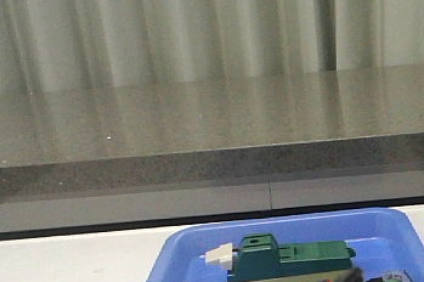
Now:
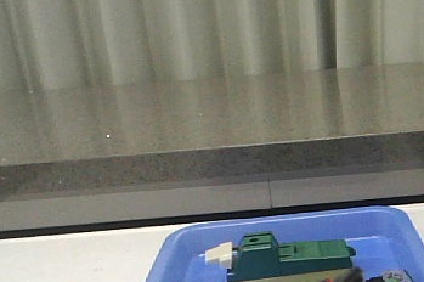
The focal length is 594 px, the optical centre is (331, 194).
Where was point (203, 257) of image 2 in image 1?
[203, 258]
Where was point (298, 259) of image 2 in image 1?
[298, 260]
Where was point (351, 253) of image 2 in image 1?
[351, 254]
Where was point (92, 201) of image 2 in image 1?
[93, 202]
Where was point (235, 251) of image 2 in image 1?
[235, 252]
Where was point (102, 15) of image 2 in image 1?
[103, 17]
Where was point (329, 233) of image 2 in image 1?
[330, 235]
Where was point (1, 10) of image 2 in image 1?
[2, 12]
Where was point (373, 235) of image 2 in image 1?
[373, 236]
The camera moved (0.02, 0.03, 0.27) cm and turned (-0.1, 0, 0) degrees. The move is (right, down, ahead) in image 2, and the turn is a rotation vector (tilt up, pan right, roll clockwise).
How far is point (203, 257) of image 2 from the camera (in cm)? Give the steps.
Match in image 1: (203, 258)
Lens distortion: small
Corrected for the turn = (203, 258) rotated by (0.1, 0, 0) degrees = (203, 257)
Parallax in x = 203 - 203 = 0 px, too small to triangulate
Estimated depth ≈ 63.7 cm
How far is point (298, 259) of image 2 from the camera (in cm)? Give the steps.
Match in image 1: (298, 260)
Lens distortion: small
Corrected for the turn = (298, 260) rotated by (0.1, 0, 0) degrees = (298, 259)
Parallax in x = 298 - 298 = 0 px, too small to triangulate
Estimated depth ≈ 55.6 cm
